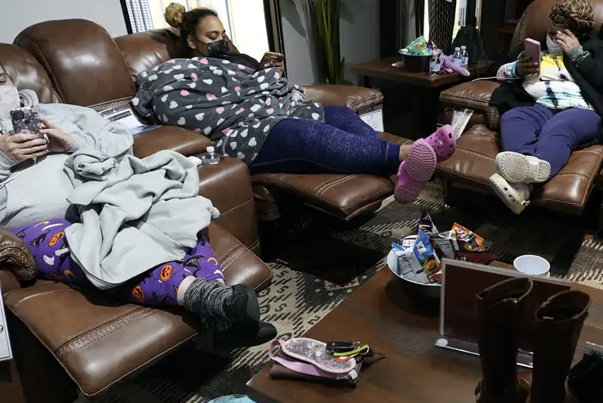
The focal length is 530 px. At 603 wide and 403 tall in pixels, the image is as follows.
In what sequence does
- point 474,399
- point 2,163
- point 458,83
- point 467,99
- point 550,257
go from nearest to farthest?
point 474,399, point 2,163, point 550,257, point 467,99, point 458,83

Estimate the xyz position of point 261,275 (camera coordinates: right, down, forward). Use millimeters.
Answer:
(-115, 247, 1772)

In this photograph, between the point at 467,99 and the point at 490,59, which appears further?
the point at 490,59

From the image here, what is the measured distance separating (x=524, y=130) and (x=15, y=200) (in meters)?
1.91

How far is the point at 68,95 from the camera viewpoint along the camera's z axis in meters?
2.33

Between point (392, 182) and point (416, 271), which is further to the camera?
point (392, 182)

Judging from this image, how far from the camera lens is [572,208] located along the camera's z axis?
1922 millimetres

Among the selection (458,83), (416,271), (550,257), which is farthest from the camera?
(458,83)

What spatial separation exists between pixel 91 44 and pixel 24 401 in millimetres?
1456

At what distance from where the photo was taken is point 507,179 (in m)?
2.02

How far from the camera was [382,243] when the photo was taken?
240cm

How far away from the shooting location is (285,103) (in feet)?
8.17

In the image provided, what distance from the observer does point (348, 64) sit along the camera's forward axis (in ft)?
13.9

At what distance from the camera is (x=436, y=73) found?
3.06 m

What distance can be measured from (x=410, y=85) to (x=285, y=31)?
1085mm

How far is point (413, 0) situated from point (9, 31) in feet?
8.74

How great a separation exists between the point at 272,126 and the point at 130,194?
68 centimetres

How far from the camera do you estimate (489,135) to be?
243cm

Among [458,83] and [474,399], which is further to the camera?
[458,83]

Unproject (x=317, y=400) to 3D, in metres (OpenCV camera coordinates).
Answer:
(0.04, 0.41, 1.08)

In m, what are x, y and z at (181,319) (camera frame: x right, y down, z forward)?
(-0.32, 0.34, 1.56)

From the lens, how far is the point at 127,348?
57.3 inches

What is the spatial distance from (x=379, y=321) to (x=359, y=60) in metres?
3.43
